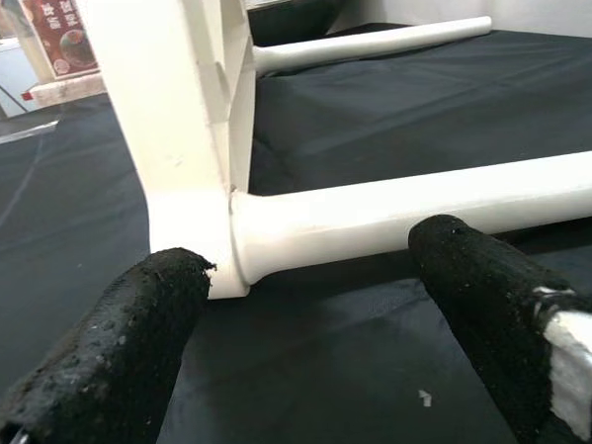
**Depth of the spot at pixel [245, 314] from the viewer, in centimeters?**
18.7 cm

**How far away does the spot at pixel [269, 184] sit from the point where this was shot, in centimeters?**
30.9 cm

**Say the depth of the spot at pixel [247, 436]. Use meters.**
0.138 m

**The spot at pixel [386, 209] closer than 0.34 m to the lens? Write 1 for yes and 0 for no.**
1

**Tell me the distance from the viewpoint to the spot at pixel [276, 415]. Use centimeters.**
14.3 cm

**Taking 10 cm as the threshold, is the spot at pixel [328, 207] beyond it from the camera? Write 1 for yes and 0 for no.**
1

